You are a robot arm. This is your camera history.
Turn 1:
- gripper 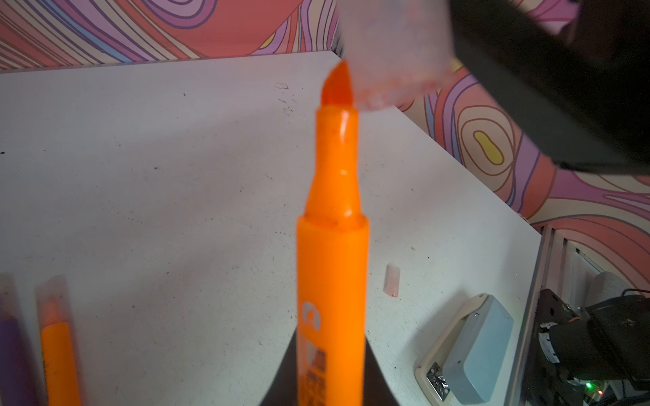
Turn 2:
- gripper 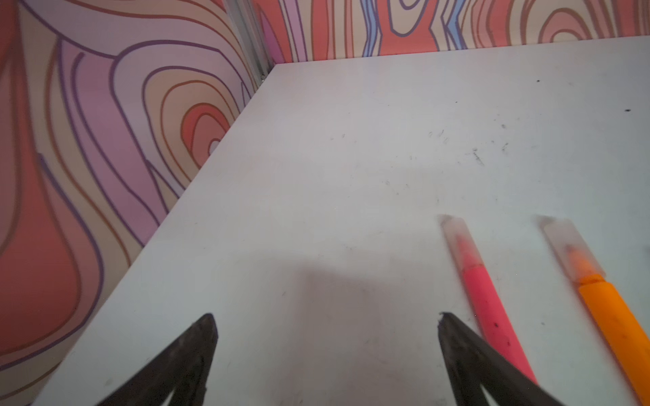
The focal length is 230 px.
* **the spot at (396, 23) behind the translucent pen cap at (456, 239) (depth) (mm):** 194
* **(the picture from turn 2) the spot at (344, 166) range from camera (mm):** 241
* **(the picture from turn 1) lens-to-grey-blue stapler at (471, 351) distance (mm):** 228
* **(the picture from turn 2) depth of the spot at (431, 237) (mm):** 179
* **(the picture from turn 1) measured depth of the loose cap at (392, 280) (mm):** 315
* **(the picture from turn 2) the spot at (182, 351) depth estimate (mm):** 77
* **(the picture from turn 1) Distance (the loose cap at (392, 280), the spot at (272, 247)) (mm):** 169
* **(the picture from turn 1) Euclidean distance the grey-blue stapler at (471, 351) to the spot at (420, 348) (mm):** 63
